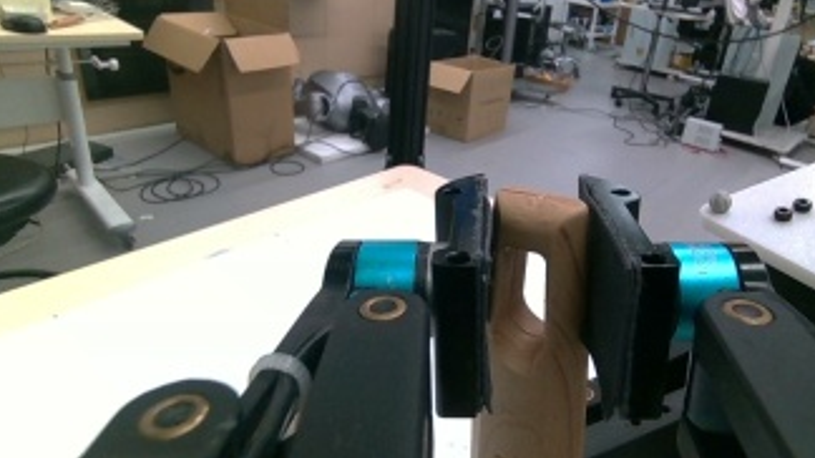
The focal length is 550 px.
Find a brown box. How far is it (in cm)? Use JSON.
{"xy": [230, 54], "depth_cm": 194.0}
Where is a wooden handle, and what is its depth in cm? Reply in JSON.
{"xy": [529, 431], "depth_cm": 10.0}
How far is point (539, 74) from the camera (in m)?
3.776
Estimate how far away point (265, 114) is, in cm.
219.0
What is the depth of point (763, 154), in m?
3.032
